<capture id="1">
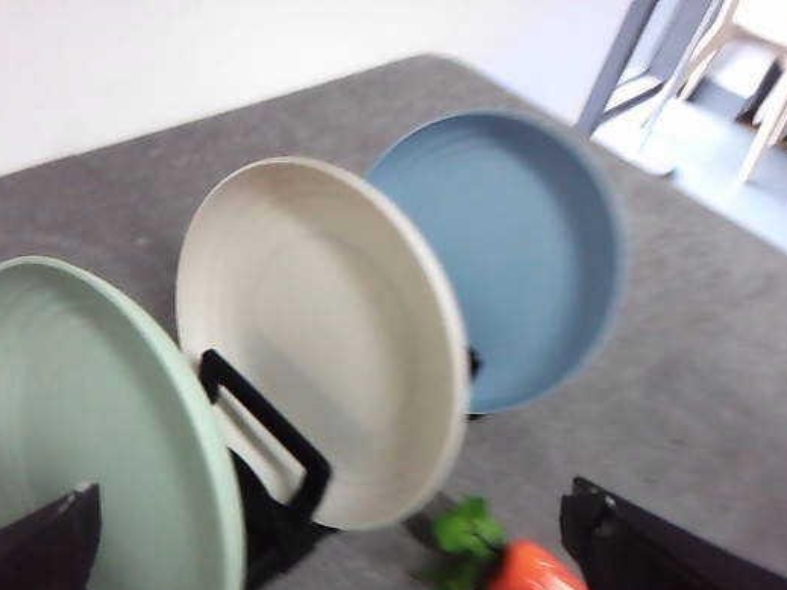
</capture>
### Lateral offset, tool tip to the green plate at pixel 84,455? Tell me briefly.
For the green plate at pixel 84,455: 0.12 meters left.

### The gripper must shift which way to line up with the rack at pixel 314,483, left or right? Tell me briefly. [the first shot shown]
Left, judging by the image.

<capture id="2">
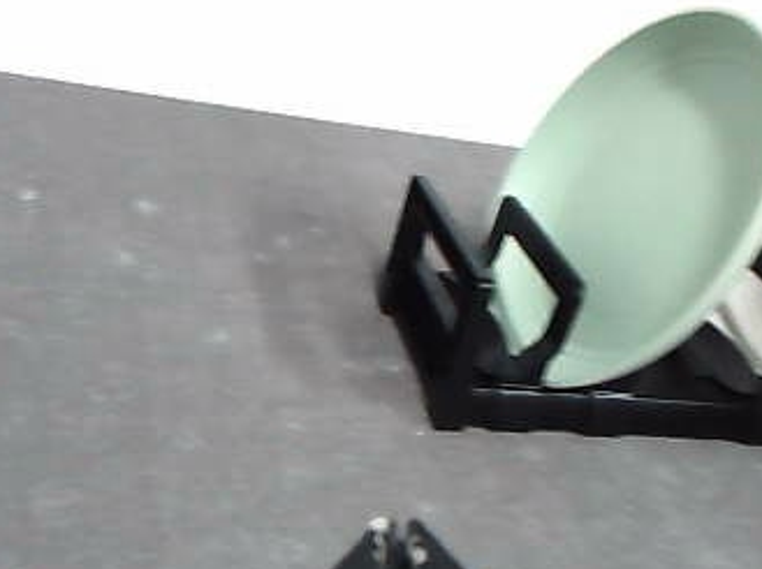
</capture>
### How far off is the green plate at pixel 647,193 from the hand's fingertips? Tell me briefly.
I estimate 0.44 meters.

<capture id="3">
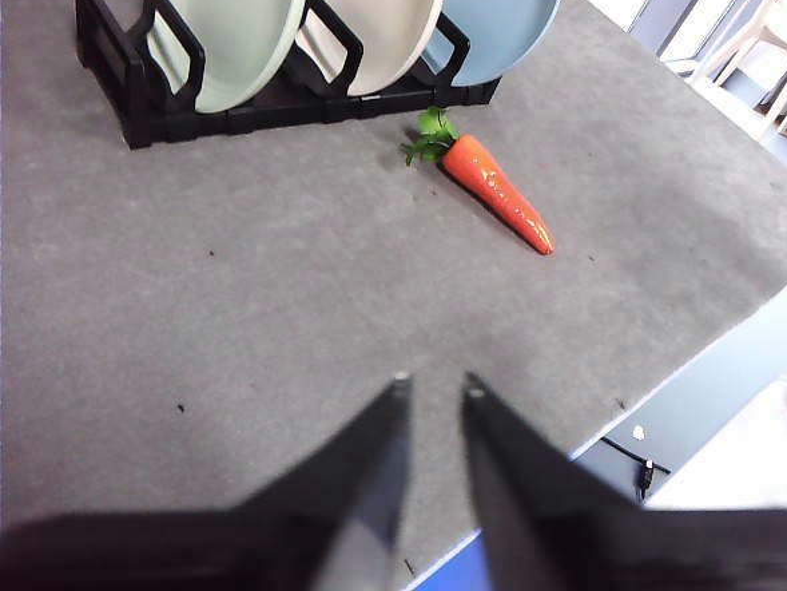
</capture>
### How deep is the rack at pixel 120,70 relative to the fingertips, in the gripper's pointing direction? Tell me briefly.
Around 0.36 meters forward.

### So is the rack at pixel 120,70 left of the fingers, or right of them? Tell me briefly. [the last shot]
Left, judging by the image.

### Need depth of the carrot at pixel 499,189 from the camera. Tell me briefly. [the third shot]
Maybe 0.56 meters.

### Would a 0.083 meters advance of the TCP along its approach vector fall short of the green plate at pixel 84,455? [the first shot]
Yes.

